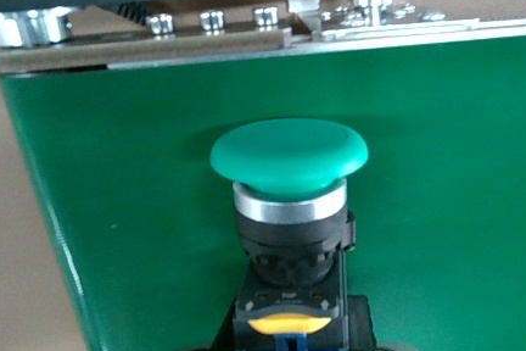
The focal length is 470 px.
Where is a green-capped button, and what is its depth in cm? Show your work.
Position in the image: (285, 157)
Edge pixels: (211, 159), (367, 159)
Size in pixels = 367 − 211 = 156 px
Actual size ≈ 3.9 cm
Distance = focal length × actual size ÷ size in pixels = 470 × 3.9 ÷ 156 = 11.8 cm
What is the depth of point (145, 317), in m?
0.154
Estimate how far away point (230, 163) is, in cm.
11.5
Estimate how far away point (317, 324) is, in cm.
11.1
